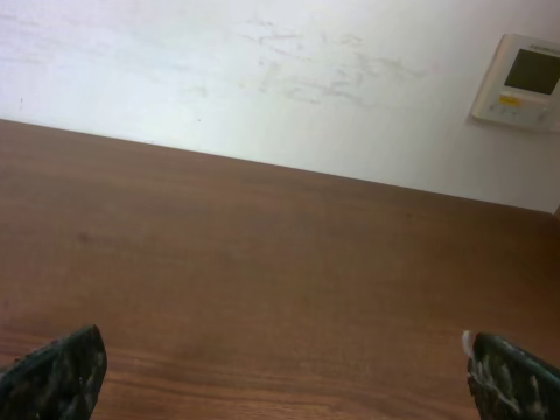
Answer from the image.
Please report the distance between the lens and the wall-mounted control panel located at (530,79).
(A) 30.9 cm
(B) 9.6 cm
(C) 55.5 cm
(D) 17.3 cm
C
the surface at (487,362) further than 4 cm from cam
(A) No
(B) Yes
B
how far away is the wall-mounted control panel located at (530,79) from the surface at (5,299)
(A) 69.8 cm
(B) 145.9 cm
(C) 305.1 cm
A
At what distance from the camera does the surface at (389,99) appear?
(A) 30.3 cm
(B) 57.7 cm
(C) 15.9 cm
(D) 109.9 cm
B
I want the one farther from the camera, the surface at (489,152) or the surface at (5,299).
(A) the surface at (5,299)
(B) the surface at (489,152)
B
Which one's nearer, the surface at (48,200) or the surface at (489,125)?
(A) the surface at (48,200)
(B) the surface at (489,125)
A
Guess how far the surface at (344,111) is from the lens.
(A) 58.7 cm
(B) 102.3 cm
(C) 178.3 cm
A
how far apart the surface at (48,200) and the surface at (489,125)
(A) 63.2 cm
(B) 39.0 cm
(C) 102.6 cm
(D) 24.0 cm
A
